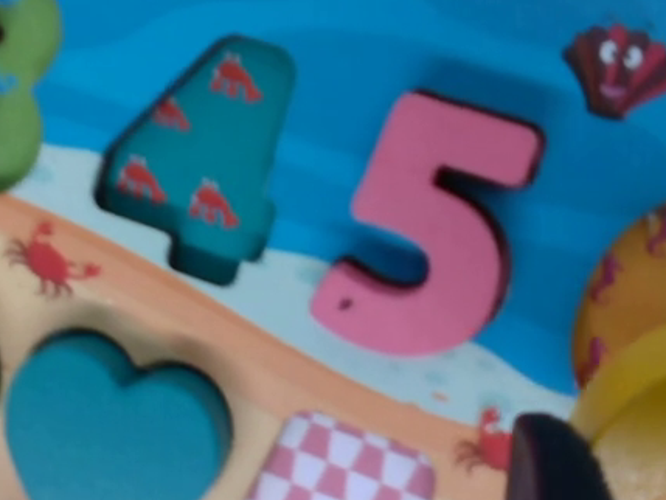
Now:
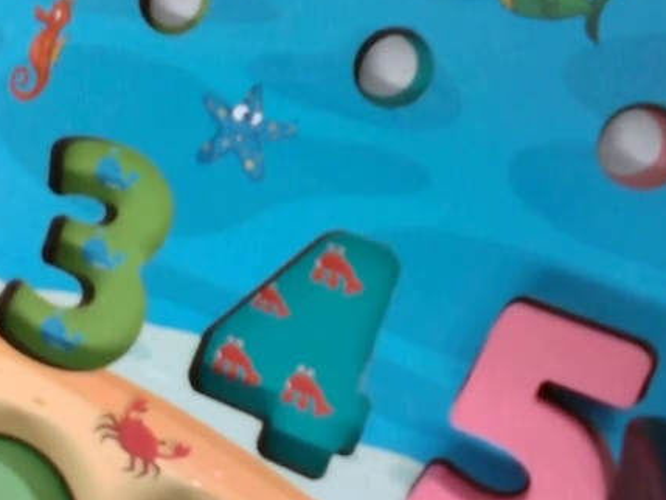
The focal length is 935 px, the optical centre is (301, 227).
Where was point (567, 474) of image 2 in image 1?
[464, 256]
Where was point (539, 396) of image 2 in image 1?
[435, 184]
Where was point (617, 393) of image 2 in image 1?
[508, 173]
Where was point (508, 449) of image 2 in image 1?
[407, 237]
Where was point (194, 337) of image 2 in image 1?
[95, 156]
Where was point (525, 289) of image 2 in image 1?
[418, 81]
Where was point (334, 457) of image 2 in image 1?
[243, 263]
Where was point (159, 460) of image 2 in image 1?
[70, 281]
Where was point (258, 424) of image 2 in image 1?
[167, 239]
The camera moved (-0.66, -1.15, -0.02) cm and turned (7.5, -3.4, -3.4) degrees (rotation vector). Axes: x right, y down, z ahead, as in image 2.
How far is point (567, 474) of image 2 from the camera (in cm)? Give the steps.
Same point in image 1: (464, 256)
Lens distortion: small
Corrected for the turn = (464, 256) rotated by (-7.5, 3.4, 3.4) degrees = (519, 392)
Disparity in y = 392 − 474 = -82 px
Pixels from centre = 392 − 227 = 165 px
Depth = (focal length × move down − pixels from centre × move ahead) ÷ disparity = (935 × (-1.15) − 165 × (-0.02)) ÷ (-82) = (-1075.25 − (-3.3)) ÷ (-82) = -1071.95 ÷ (-82) = 13.1 cm
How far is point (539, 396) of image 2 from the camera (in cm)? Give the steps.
Same point in image 1: (435, 184)
Lens distortion: small
Corrected for the turn = (435, 184) rotated by (-7.5, 3.4, 3.4) degrees = (491, 317)
Disparity in y = 317 − 396 = -79 px
Pixels from centre = 317 − 227 = 90 px
Depth = (focal length × move down − pixels from centre × move ahead) ÷ disparity = (935 × (-1.15) − 90 × (-0.02)) ÷ (-79) = (-1075.25 − (-1.8)) ÷ (-79) = -1073.45 ÷ (-79) = 13.6 cm
